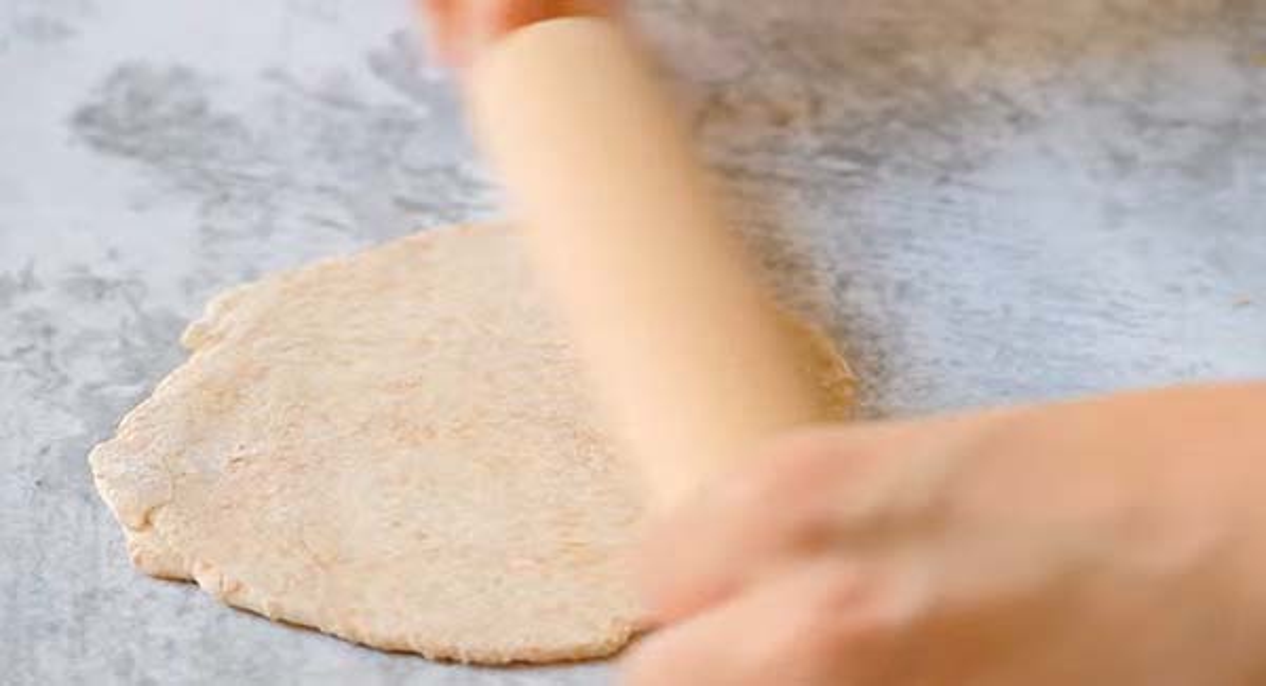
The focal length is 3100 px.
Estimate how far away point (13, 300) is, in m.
1.06
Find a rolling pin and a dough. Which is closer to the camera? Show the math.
Rolling pin: at (636, 254), depth ≈ 88.0 cm
Dough: at (389, 456), depth ≈ 99.1 cm
Depths: 88.0 < 99.1
Closer to the camera: rolling pin
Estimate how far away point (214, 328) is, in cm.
104.7
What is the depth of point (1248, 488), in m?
0.70
